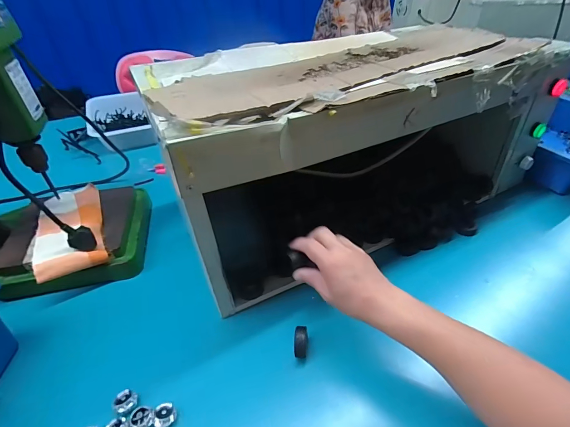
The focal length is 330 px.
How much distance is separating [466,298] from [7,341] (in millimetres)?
653

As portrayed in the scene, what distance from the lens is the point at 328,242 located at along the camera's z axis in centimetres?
39.8

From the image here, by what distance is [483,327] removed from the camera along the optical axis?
0.49 m

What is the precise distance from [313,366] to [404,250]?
0.27m

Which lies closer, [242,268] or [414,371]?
[414,371]

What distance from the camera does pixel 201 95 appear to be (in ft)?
1.25

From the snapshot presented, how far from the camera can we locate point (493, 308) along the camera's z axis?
489mm

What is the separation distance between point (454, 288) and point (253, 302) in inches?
12.91

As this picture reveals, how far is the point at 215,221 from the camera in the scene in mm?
462

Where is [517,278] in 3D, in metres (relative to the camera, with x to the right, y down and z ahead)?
(0.380, 0.106, 0.503)

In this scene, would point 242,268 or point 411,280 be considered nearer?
point 242,268

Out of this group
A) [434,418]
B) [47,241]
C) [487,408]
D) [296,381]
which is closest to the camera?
[487,408]

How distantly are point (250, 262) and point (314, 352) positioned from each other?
156mm

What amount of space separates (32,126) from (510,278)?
756mm

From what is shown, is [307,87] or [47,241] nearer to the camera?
[307,87]

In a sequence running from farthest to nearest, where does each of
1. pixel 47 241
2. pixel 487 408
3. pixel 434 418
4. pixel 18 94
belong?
1. pixel 47 241
2. pixel 18 94
3. pixel 434 418
4. pixel 487 408

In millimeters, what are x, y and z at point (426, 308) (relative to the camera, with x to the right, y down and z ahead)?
(155, 104, 345)

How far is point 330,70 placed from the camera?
47.9cm

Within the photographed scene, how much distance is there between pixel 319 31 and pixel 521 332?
2018 millimetres

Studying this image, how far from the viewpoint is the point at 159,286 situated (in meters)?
0.57

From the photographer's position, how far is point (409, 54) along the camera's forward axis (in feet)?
1.72

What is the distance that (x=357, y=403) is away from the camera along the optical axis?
1.262 feet

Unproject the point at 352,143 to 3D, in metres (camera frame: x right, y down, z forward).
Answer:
(0.085, -0.086, 0.401)
